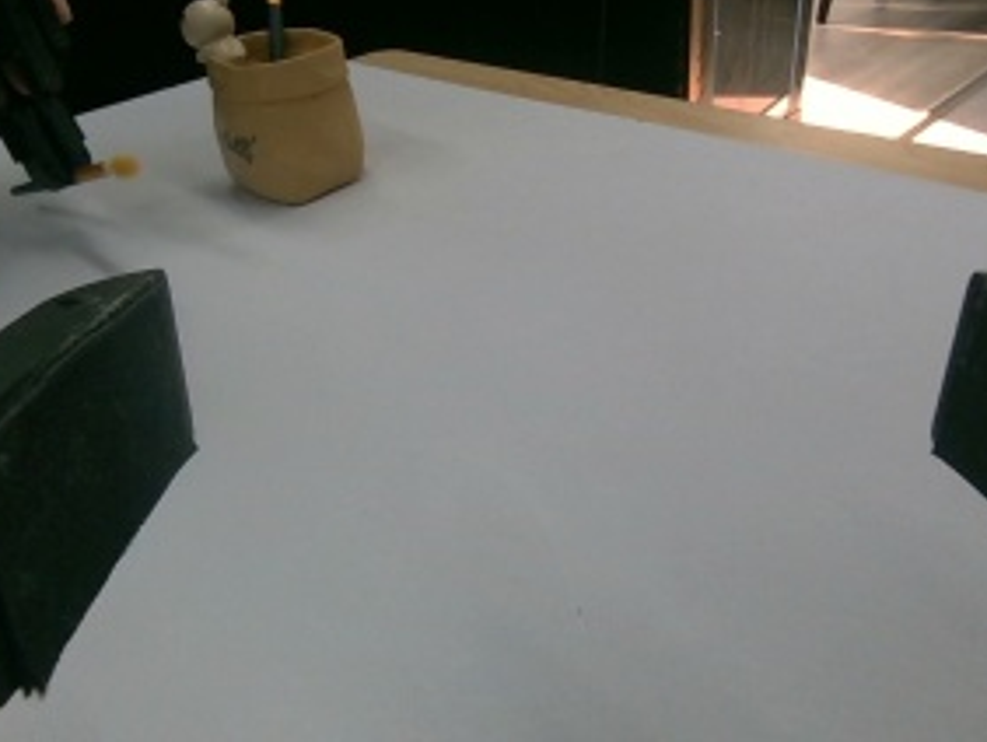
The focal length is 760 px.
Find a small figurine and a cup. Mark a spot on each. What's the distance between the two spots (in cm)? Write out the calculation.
Small figurine: pixel (208, 36), depth ≈ 39.1 cm
Cup: pixel (288, 120), depth ≈ 38.7 cm
Offset in the image plane ≈ 6.2 cm
Depth offset = 39.1 − 38.7 = 0.4 cm
Distance = √(offset in the image plane² + depth offset²) = √(6.2² + 0.4²) = 6.2 cm
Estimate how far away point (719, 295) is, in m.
0.30
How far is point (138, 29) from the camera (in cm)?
114.6
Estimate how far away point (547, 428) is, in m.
0.24
